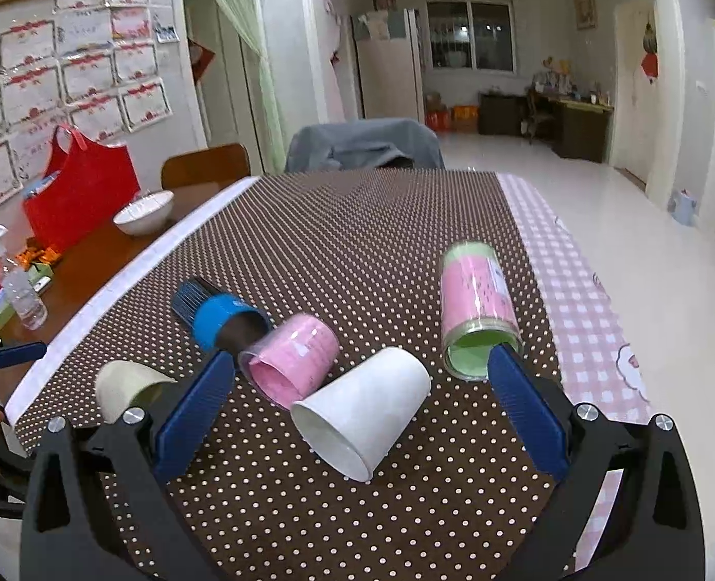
> what depth is the spot at pixel (167, 245) at
~54.6 centimetres.
> Find the grey cover and give the pixel.
(364, 144)
> Do you have the pink checked cloth in sight?
Yes.
> Let me know the depth of the spot at pixel (491, 229).
~45.3 centimetres.
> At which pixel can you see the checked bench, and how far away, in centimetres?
No checked bench in this image.
> Are the camera and the white paper cup at (362, 412) less than 14 centimetres apart?
No.
